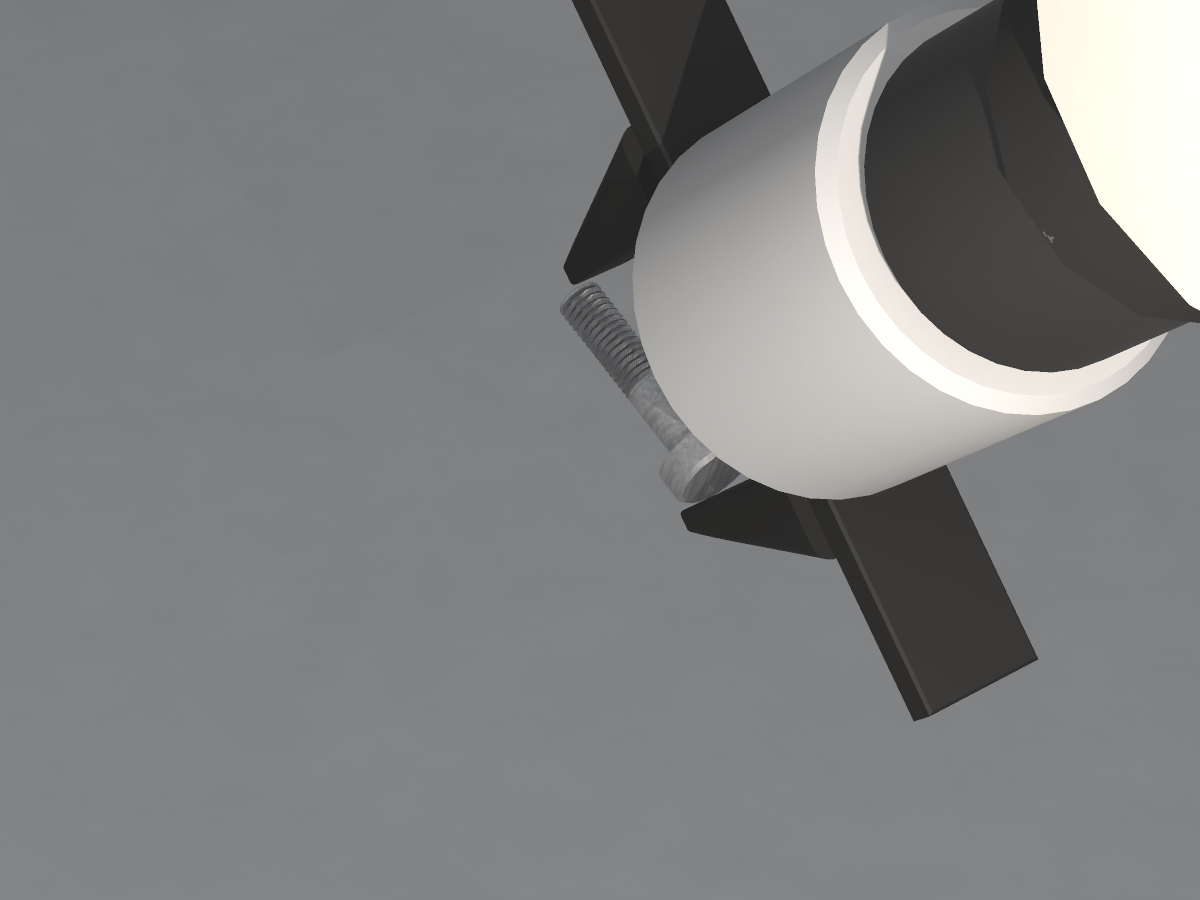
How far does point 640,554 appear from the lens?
285.7 centimetres

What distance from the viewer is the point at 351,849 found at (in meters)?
2.615

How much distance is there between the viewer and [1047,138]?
56.5 centimetres

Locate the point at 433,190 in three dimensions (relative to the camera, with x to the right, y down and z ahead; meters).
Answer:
(-0.120, -0.187, 3.212)

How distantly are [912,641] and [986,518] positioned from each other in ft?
7.313

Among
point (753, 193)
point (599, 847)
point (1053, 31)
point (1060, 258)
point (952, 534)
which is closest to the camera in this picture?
point (1053, 31)

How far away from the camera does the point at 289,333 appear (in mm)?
3057

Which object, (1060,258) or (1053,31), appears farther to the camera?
(1060,258)

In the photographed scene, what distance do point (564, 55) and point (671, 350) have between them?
107.47 inches

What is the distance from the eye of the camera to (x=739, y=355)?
2.107ft

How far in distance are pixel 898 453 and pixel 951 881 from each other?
1981 mm

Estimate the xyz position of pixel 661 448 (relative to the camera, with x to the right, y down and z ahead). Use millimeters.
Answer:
(41, -1, 2954)

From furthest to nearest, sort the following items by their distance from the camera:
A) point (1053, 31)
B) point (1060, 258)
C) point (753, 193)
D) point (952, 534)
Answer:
point (952, 534), point (753, 193), point (1060, 258), point (1053, 31)

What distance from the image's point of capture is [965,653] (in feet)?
2.229

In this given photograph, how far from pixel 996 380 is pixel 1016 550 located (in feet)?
7.421

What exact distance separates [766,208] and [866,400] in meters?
0.031

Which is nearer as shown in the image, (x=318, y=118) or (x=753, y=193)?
(x=753, y=193)

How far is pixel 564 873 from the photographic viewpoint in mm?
2601

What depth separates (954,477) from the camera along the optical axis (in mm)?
2933

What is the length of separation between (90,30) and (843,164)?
2822 mm

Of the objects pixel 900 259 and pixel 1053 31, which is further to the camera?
pixel 900 259

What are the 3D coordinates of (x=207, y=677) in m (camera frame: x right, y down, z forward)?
(-0.242, 0.140, 2.745)

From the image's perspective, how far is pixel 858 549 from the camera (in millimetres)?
675
